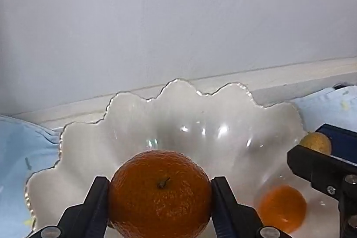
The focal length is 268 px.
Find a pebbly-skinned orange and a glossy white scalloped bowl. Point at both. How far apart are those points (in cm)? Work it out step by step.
Pebbly-skinned orange: pixel (161, 201), depth ≈ 9.5 cm
Glossy white scalloped bowl: pixel (198, 97), depth ≈ 28.0 cm
Difference across the image ≈ 6.4 cm
Depth difference = 28.0 - 9.5 = 18.5 cm
Straight-line distance = √(difference across the image² + depth difference²) = √(6.4² + 18.5²) = 19.6 cm
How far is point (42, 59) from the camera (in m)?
0.23
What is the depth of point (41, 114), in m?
0.27
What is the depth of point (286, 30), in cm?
28.4
